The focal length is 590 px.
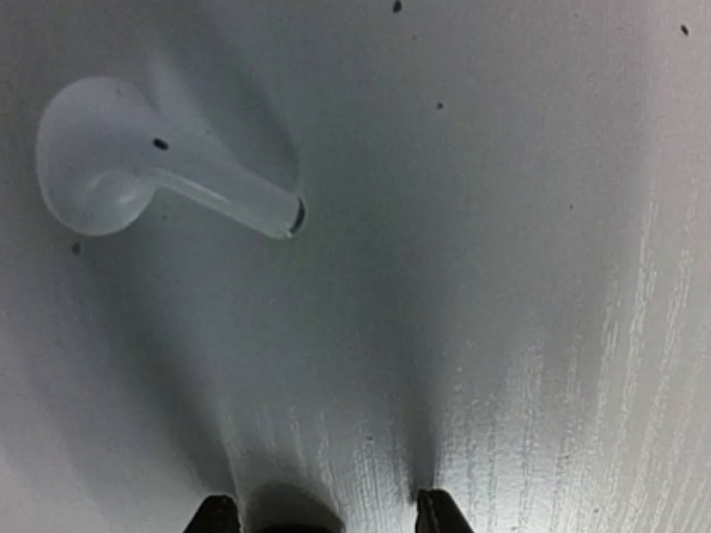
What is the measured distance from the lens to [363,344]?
0.08 metres

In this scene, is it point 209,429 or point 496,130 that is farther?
point 209,429

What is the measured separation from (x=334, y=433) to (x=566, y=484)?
0.04m

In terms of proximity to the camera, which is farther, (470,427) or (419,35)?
(470,427)

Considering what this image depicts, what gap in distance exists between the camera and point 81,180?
0.217 ft

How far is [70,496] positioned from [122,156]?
0.251 ft

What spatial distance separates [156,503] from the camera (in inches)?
4.00

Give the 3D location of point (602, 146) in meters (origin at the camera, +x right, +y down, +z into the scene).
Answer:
(0.031, -0.015, 0.069)

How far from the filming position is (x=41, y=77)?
2.53 inches

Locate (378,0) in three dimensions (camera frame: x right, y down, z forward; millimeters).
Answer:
(3, -29, 61)

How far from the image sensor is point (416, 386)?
0.09m

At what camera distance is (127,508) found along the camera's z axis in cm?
10.3

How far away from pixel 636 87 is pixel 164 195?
6.1 centimetres

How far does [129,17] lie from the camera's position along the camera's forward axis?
0.200ft

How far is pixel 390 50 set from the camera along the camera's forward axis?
0.06 metres

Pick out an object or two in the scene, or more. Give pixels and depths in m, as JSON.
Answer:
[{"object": "white earbud", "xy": [156, 164], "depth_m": 0.063}]

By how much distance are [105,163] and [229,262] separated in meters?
0.02
